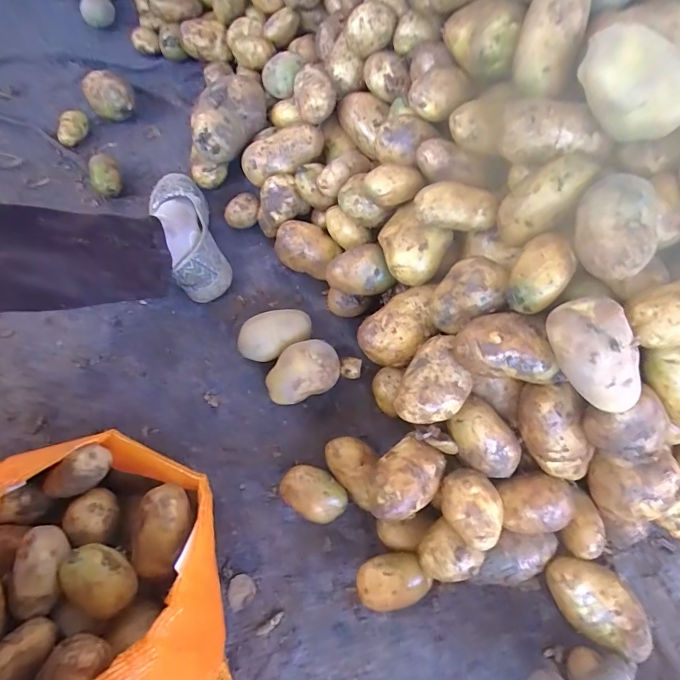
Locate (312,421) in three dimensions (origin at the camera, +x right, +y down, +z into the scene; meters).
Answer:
(-0.036, 0.109, 0.562)

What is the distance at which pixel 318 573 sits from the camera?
0.492 m

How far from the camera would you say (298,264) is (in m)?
0.610

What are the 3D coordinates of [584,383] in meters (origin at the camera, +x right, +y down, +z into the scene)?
(0.203, 0.036, 0.350)

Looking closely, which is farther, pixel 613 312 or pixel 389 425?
pixel 389 425

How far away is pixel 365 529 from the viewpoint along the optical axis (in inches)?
19.84

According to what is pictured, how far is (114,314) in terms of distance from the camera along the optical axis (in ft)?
2.001

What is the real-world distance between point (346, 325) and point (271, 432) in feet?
0.590

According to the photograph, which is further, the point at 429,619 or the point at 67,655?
the point at 429,619

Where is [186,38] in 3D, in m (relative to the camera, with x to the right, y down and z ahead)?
(-0.238, -0.466, 0.652)

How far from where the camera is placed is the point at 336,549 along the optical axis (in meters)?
0.499

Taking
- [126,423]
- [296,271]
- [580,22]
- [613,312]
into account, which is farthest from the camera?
[296,271]

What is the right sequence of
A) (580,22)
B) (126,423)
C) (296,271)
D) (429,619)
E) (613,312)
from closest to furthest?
(613,312) → (580,22) → (429,619) → (126,423) → (296,271)

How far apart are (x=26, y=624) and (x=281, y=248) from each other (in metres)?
0.505

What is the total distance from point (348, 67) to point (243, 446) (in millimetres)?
535

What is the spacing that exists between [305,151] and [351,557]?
535 millimetres

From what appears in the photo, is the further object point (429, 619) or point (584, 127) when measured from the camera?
point (429, 619)

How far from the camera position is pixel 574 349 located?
34.4 centimetres

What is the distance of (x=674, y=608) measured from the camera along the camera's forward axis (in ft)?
1.547

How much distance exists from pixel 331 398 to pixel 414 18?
0.495 m

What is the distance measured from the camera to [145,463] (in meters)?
0.491

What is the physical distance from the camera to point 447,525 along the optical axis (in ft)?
1.449

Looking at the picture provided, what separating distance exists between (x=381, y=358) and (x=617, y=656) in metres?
0.382
